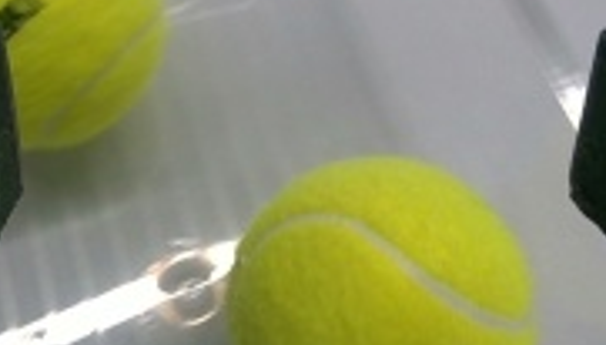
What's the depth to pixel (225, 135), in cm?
The distance from the camera to pixel (225, 135) is 21.1 cm.
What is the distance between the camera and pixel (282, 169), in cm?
Looking through the camera, pixel (282, 169) is about 21.0 cm away.
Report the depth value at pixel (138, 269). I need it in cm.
Looking through the camera, pixel (138, 269) is about 19.1 cm away.
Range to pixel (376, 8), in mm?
Pixel (376, 8) has a depth from the camera of 239 mm.
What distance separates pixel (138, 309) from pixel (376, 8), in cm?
The segment joining pixel (138, 309) and pixel (376, 8) has a length of 12.3 cm.
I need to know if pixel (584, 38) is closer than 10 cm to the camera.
no
